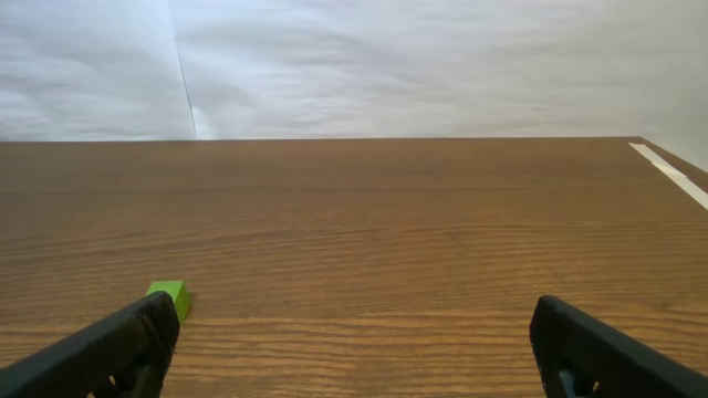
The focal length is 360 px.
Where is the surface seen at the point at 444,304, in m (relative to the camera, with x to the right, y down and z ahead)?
(0.081, 0.091, 0.324)

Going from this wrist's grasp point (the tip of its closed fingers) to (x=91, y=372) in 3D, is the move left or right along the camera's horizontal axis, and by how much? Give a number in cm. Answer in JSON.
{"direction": "left", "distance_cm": 5.4}

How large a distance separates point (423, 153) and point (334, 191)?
18.3cm

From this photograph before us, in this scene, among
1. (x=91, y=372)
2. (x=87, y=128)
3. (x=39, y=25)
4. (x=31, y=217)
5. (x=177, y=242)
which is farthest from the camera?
(x=87, y=128)

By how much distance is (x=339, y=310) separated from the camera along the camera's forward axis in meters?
0.317

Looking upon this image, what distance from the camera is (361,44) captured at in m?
0.547

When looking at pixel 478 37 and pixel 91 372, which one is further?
pixel 478 37

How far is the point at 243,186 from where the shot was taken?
49.3 cm

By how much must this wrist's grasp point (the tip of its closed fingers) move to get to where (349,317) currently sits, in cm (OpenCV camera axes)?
(-0.5, 7.0, 21.3)

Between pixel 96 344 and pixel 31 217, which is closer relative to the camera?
pixel 96 344

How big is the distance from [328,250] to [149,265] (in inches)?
7.07

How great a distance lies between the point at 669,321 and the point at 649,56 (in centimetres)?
47.0

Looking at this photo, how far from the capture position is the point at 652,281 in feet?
1.139

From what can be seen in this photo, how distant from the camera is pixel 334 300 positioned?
0.327 meters

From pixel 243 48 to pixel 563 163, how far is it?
1.706 ft

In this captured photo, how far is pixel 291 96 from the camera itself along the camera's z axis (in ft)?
1.925

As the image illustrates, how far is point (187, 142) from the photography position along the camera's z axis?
61.1 cm

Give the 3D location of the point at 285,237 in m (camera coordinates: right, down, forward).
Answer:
(-0.076, 0.038, 0.403)

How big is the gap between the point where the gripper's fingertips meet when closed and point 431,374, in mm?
204

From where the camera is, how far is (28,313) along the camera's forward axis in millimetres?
308

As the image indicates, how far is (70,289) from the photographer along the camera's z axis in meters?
0.333

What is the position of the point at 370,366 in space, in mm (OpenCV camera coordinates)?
(12, 124, 273)

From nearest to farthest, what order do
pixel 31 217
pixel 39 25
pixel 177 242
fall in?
pixel 177 242 < pixel 31 217 < pixel 39 25

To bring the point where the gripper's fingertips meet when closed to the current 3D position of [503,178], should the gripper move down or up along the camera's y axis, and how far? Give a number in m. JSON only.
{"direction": "up", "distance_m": 0.064}

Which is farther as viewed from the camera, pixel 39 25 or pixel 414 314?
pixel 39 25

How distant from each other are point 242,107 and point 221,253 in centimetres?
30.3

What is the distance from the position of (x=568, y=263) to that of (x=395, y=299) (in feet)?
0.618
